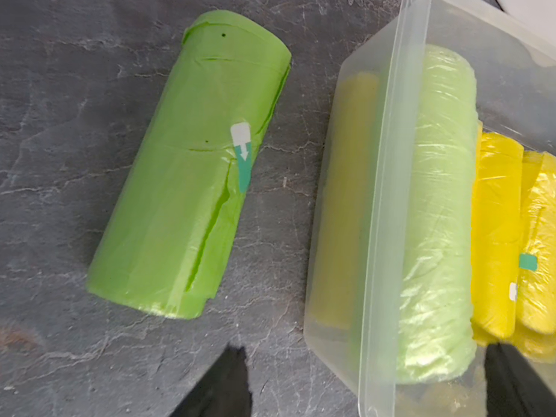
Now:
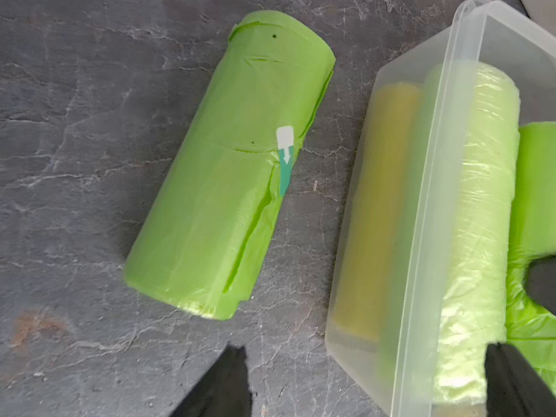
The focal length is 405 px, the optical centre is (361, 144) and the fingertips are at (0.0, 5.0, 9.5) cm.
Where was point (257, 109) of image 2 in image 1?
[210, 108]
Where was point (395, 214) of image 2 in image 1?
[359, 202]
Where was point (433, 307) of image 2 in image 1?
[394, 289]
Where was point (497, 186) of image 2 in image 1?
[455, 165]
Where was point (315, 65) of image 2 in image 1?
[269, 61]
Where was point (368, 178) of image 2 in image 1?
[335, 170]
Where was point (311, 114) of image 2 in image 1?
[269, 110]
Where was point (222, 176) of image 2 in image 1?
[177, 177]
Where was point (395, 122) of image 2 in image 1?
[358, 112]
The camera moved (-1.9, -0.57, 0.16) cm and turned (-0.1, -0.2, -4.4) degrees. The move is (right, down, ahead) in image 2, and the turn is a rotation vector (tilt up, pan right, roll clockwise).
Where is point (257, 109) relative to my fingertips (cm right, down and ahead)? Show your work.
Same point in image 1: (210, 108)
Lens distortion: small
Corrected for the turn = (210, 108) rotated by (0.1, 0.2, 4.4) degrees = (215, 96)
Disparity in x = 215 − 257 = -42 px
Pixels from centre = 215 − 361 = -146 px
Depth = (focal length × move right − pixels from centre × move ahead) / disparity = (405 × (-1.9) − (-146) × 0.16) / (-42) = (-769.5 − (-23.36)) / (-42) = -746.14 / (-42) = 17.8 cm
Right of the camera = (x − centre x) × depth / focal length = (257 − 361) × 17.8 / 405 = -4.6 cm
Down from the camera = (y − centre y) × depth / focal length = (109 − 144) × 17.8 / 405 = -1.5 cm
Offset = (right, down, depth) − fingertips = (-4.6, -1.5, 17.8) − (0.0, 5.0, 9.5) = (-4.6, -6.5, 8.3) cm
Between the fingers? no
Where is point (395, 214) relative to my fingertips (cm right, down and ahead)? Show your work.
Same point in image 1: (359, 202)
Lens distortion: small
Corrected for the turn = (359, 202) rotated by (0.1, 0.2, 4.4) degrees = (356, 201)
Disparity in x = 356 − 395 = -39 px
Pixels from centre = 356 − 361 = -5 px
Depth = (focal length × move right − pixels from centre × move ahead) / disparity = (405 × (-1.9) − (-5) × 0.16) / (-39) = (-769.5 − (-0.8)) / (-39) = -768.7 / (-39) = 19.7 cm
Right of the camera ≈ 1.6 cm
Down from the camera ≈ 3.2 cm
Offset = (right, down, depth) − fingertips = (1.6, 3.2, 19.7) − (0.0, 5.0, 9.5) = (1.6, -1.8, 10.2) cm
Between the fingers? no
